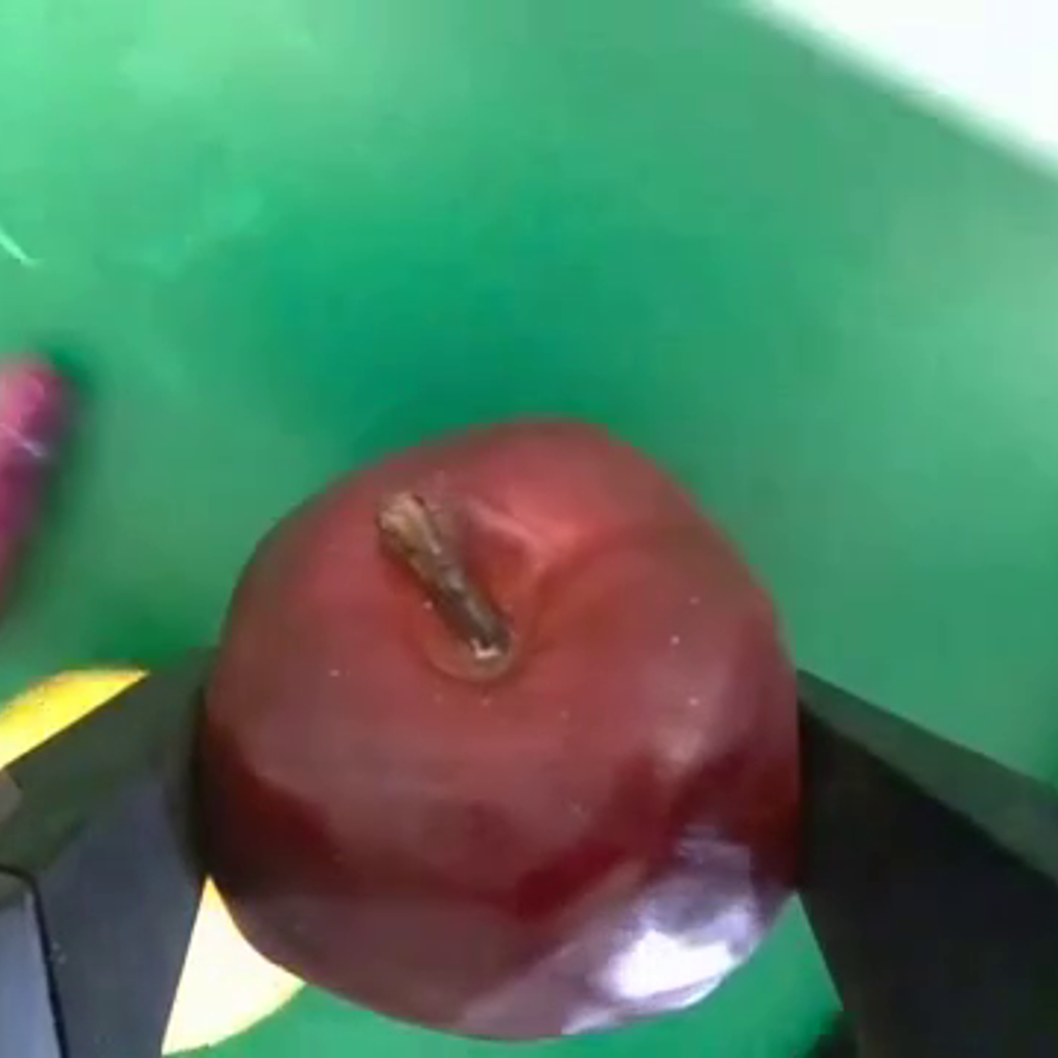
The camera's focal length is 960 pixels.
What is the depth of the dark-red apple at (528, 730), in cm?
9.0
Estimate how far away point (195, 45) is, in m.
0.118
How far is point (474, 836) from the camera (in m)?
0.081
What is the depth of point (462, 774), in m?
0.082
